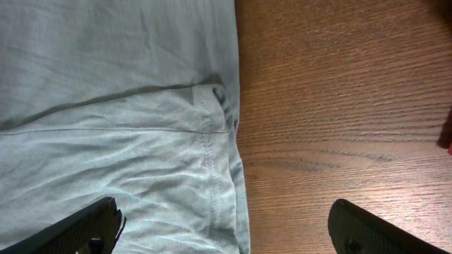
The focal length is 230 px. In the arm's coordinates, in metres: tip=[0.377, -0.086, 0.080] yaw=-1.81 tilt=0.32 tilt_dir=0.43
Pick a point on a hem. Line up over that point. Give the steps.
Hem: pixel (211, 155)
Where the gripper would land: (246, 151)
Error right in the picture ~ -0.027 m
Error up in the picture ~ -0.003 m
Picture right, in the arm's axes = (cos(yaw), sin(yaw)) = (cos(-1.81), sin(-1.81)) = (-0.237, -0.972)
Picture up, in the arm's axes = (-sin(yaw), cos(yaw)) = (0.972, -0.237)
Move = error right * picture right + error up * picture up = -0.027 * (-0.237, -0.972) + (-0.003) * (0.972, -0.237) = (0.003, 0.027) m
New position = tip + move = (0.377, -0.086) + (0.003, 0.027) = (0.380, -0.059) m
Distance to move = sqrt(0.003**2 + 0.027**2) = 0.027 m
Lined up already (within 0.02 m)? 0.027 >= 0.02, so no
